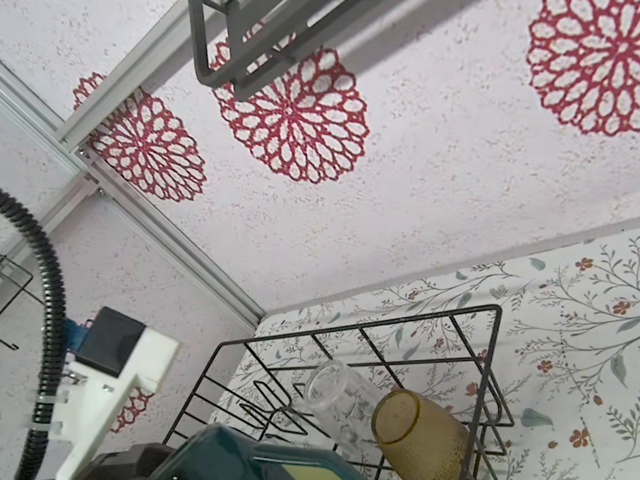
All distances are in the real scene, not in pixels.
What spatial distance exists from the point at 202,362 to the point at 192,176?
32.9 cm

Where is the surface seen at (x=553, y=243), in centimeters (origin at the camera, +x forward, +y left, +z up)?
(54.1, -28.4, -0.4)

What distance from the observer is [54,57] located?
73.6cm

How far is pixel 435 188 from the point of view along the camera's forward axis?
0.613 meters

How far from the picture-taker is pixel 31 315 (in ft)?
2.375

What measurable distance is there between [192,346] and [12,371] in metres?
0.275

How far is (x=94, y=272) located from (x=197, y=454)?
63.9 centimetres

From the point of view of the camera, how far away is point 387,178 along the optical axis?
637 millimetres

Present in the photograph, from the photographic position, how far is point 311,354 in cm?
73.2

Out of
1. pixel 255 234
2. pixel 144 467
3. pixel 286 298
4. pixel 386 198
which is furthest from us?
pixel 286 298

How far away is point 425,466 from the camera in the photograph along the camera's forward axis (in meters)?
0.370

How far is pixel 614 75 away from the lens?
0.439 meters

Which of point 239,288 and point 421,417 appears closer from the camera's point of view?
point 421,417

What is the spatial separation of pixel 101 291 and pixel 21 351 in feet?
0.468

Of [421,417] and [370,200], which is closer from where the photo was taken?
[421,417]

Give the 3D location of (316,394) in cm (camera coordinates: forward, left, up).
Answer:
(48.6, 0.2, -15.2)

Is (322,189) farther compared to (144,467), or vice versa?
(322,189)

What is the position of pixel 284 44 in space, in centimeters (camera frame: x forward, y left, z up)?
(46.0, 2.8, 16.5)

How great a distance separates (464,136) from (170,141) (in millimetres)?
439

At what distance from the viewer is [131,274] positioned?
857mm

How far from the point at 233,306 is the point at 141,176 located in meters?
0.277

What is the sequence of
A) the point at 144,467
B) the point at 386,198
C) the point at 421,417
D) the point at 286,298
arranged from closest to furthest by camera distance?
the point at 144,467 < the point at 421,417 < the point at 386,198 < the point at 286,298

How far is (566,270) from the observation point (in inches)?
19.73
